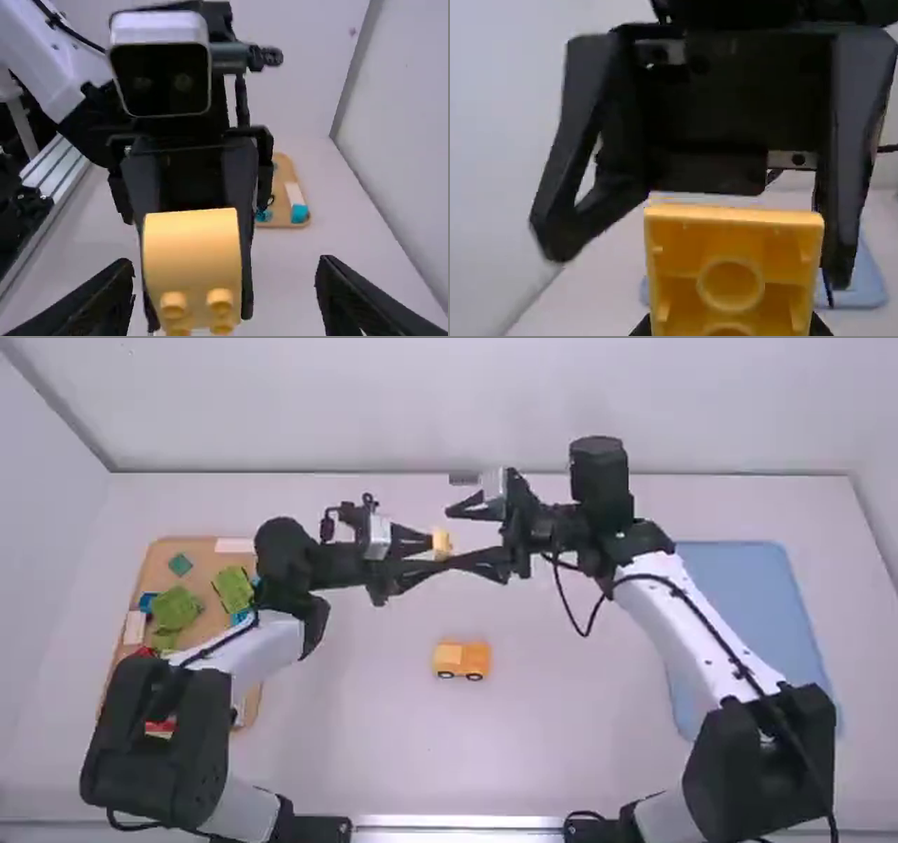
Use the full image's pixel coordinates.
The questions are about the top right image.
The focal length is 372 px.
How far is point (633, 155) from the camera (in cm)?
14.4
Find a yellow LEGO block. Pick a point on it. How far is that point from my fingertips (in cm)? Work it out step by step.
Where the fingertips would meet: at (729, 329), depth ≈ 9.5 cm
Yellow LEGO block: at (732, 323), depth ≈ 7.2 cm
Forward = object depth - fingertip depth = 7.2 - 9.5 = -2.3 cm
Right of the fingertips ≈ 0.0 cm
Down from the fingertips ≈ -1.0 cm
Total distance = sqrt(forward^2 + right^2 + down^2) = sqrt((-2.3)^2 + 0.0^2 + (-1.0)^2) = 2.5 cm
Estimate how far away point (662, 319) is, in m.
0.073
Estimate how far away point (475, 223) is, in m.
0.513
